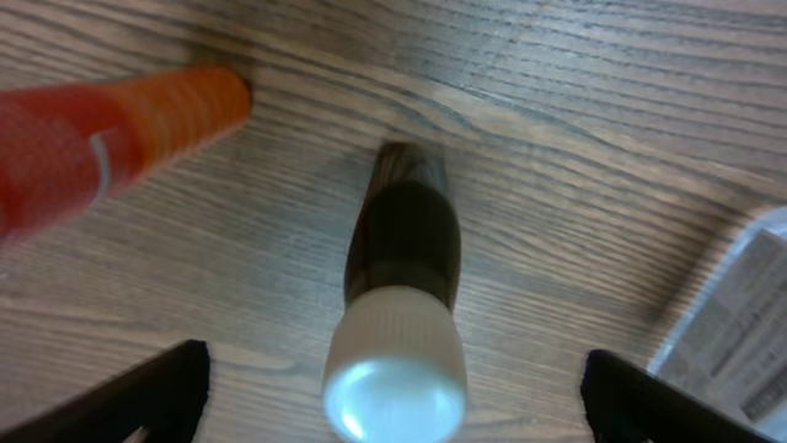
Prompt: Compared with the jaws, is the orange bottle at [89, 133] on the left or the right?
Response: Looks like left.

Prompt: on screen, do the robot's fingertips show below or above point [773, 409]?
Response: In the 2D image, the robot's fingertips are above point [773, 409].

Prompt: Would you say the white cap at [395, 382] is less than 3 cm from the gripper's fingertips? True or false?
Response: True.

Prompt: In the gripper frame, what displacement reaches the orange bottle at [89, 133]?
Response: It's 6.6 cm to the left, 5.2 cm up and 1.6 cm forward in the gripper's frame.

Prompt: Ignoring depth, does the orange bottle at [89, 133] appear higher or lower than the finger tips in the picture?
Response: In the picture, the orange bottle at [89, 133] appears higher than the finger tips.

